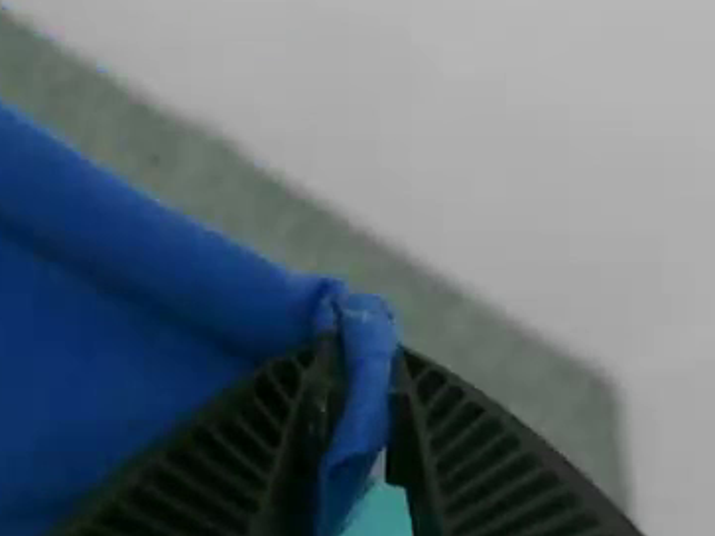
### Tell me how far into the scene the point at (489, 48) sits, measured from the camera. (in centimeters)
Looks like 56 centimeters.

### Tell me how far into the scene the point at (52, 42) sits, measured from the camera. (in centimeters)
Looks like 57 centimeters.

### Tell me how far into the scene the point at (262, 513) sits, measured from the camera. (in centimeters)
Looks like 9 centimeters.

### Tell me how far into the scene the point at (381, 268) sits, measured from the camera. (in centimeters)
Looks like 65 centimeters.

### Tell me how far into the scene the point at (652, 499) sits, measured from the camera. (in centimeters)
Looks like 68 centimeters.

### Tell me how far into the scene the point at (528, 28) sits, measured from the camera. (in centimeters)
Looks like 54 centimeters.

